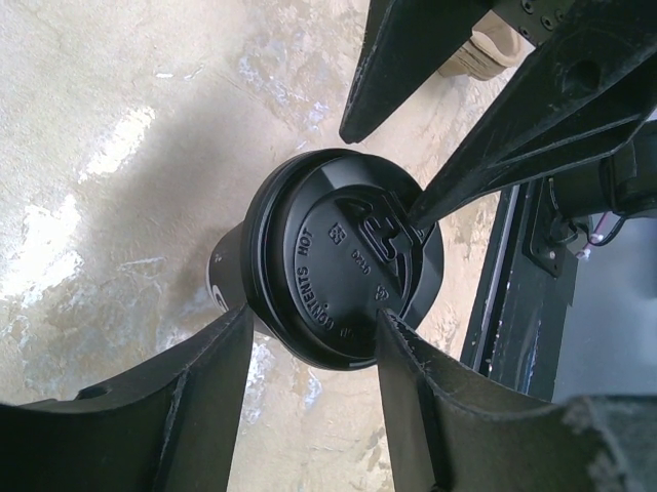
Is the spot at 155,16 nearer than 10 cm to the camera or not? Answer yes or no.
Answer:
no
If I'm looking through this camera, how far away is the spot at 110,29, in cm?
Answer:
22.8 cm
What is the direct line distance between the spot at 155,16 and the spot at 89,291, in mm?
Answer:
170 mm
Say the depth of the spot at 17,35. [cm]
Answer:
20.3 cm
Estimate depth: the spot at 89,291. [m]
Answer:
0.208 m
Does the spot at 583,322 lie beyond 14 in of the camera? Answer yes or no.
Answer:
yes
